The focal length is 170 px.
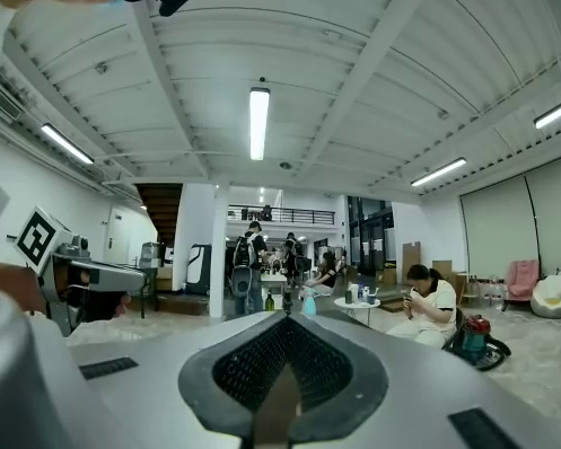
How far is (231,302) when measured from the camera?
3.172 m

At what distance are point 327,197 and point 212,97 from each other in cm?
445.4

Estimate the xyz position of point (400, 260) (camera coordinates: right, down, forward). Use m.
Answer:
(3.679, 1.084, 4.524)

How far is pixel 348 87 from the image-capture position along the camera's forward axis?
1385 millimetres

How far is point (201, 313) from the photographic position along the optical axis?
285.8 cm

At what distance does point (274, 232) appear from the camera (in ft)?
16.561

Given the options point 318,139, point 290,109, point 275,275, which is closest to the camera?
point 290,109

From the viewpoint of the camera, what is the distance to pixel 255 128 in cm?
179.7

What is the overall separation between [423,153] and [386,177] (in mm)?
1059

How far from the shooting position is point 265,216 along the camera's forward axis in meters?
5.172

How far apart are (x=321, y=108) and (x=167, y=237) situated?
17.315ft

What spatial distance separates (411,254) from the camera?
4.182 meters

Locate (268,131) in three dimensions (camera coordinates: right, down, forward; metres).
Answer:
(-0.186, -1.343, 2.299)

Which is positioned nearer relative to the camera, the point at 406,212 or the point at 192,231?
the point at 192,231

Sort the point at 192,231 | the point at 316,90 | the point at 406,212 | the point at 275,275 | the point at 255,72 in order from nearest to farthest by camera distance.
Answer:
the point at 255,72 → the point at 316,90 → the point at 275,275 → the point at 192,231 → the point at 406,212

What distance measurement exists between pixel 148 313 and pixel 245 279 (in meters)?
2.076

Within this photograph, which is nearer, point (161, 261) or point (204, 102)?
point (204, 102)

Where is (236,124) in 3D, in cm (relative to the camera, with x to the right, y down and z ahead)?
(-61.7, -138.7, 216.4)

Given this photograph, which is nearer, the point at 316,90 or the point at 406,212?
the point at 316,90

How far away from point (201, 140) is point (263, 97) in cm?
156.4

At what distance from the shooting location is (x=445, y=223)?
335.6 centimetres

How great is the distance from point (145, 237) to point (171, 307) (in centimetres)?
403.7

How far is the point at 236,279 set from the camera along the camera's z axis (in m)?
2.493
